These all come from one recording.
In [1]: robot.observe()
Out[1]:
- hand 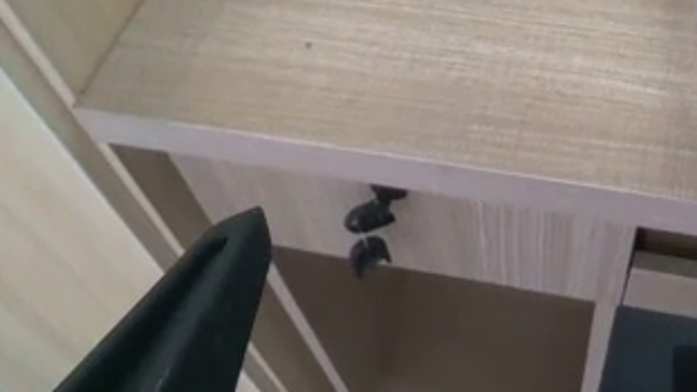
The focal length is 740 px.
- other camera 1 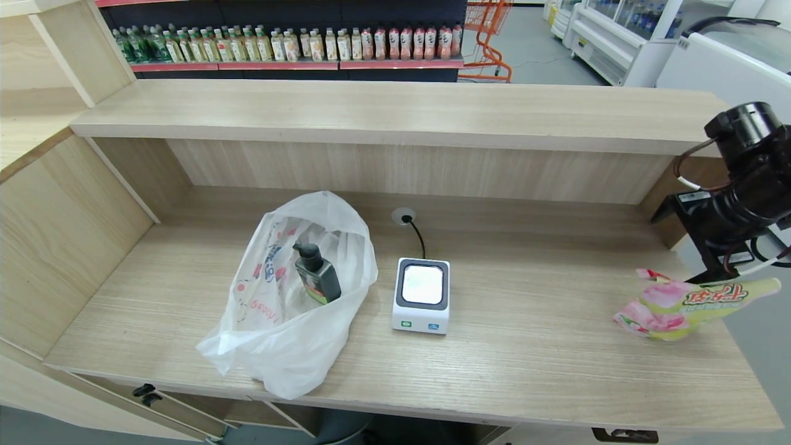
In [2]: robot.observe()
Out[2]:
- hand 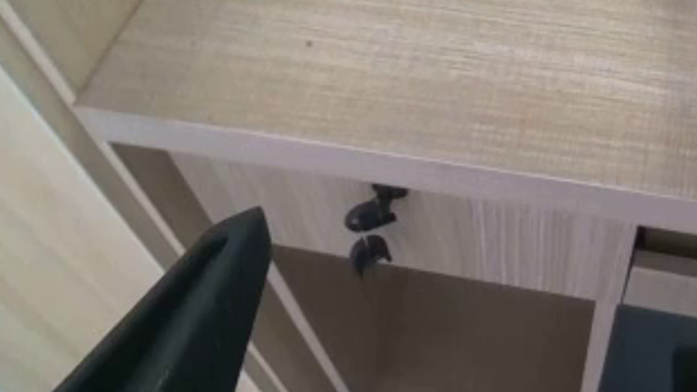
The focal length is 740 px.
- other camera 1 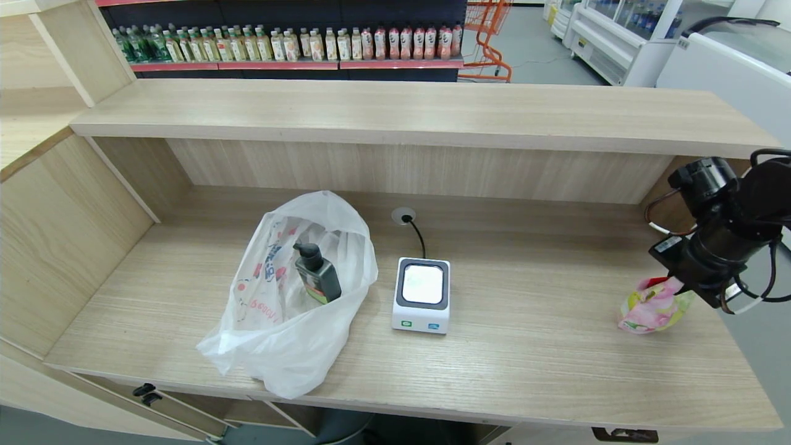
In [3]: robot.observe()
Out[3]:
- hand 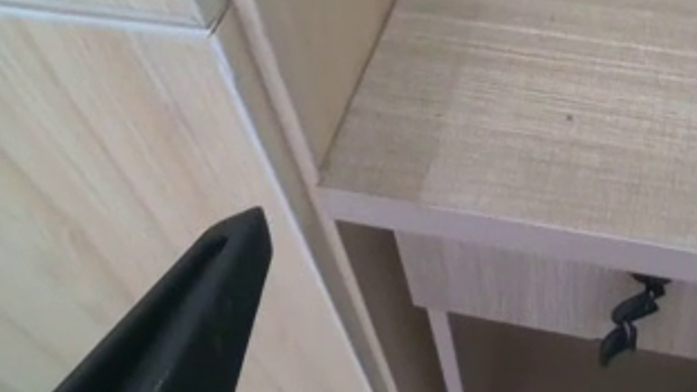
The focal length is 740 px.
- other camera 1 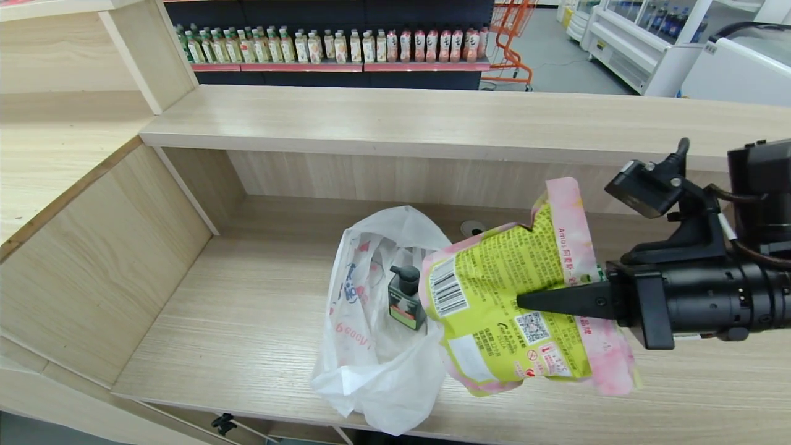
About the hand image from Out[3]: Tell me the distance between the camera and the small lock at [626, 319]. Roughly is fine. 34 cm
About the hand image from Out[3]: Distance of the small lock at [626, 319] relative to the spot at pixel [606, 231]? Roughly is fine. 6 cm
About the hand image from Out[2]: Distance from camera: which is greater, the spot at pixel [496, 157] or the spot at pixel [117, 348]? The spot at pixel [496, 157]
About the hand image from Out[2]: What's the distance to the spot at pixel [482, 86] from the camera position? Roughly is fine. 38 cm
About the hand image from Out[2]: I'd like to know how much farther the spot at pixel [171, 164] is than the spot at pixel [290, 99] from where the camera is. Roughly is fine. 10 cm
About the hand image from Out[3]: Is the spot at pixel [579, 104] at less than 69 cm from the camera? Yes
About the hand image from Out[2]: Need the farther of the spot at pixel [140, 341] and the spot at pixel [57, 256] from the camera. The spot at pixel [57, 256]
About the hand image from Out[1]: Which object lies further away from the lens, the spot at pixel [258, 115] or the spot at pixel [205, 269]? The spot at pixel [258, 115]
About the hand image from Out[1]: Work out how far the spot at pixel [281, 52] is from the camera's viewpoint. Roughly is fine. 42 cm
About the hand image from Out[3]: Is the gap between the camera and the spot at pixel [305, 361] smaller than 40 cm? No
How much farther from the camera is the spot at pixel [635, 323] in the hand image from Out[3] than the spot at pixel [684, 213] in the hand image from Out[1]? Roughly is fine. 6 cm
